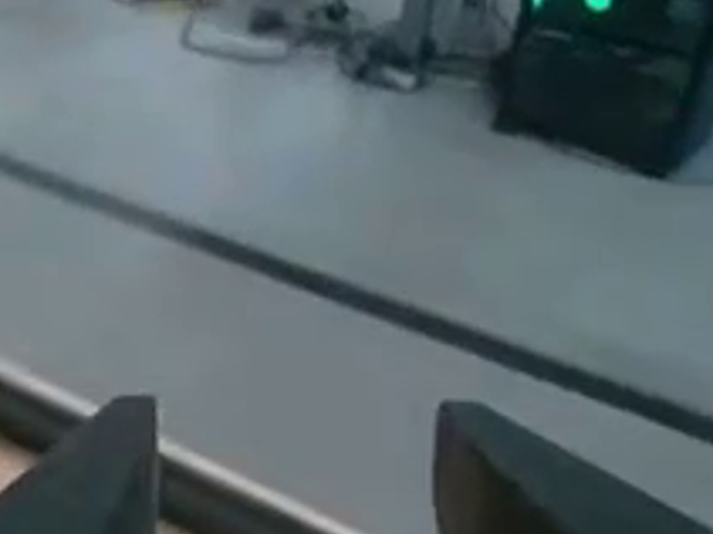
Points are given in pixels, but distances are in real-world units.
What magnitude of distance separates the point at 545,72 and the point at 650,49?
0.824ft

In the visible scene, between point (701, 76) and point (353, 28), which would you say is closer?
point (701, 76)

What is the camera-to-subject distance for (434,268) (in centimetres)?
229.9

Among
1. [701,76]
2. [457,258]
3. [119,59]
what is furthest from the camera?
[119,59]

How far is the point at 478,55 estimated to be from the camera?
124.80 inches

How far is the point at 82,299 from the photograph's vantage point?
203.4 centimetres

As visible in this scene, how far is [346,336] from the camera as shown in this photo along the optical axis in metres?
2.060

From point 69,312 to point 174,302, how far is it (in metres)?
0.199

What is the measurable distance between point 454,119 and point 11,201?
1186 mm

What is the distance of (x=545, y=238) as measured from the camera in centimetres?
246.5

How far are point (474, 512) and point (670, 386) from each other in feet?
6.719

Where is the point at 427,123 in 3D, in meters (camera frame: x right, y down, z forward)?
(0.171, -0.368, 2.869)

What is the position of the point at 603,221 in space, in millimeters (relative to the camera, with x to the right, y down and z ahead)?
(537, -103, 2556)

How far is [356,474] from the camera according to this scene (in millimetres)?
1751

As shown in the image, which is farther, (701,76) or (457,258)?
(701,76)

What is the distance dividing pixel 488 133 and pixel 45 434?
2.436 metres

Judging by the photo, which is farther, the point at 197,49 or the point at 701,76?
the point at 197,49

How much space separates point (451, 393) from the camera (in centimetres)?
196.0

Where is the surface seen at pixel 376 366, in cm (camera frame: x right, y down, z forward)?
(2.9, 17.8, 199.4)

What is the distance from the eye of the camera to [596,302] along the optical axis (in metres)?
2.270

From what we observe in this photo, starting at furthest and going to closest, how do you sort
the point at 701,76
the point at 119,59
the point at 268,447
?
1. the point at 119,59
2. the point at 701,76
3. the point at 268,447

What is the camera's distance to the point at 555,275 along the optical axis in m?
2.337

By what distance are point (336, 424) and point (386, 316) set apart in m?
0.346
